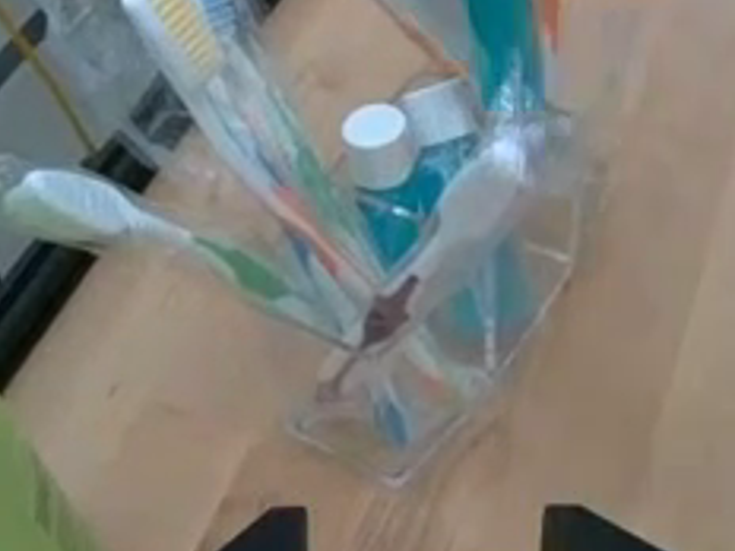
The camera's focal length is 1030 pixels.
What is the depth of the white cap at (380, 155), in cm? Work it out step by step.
Real size ≈ 2.8 cm
Endpoints: (373, 106), (385, 187)
Size in pixels = √((385 − 373)² + (187 − 106)²) = 82 px
Distance from the camera = focal length × real size / size in pixels = 1030 × 2.8 / 82 = 35.2 cm
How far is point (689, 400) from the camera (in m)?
0.374
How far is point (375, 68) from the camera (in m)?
0.516
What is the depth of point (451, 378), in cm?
38.8
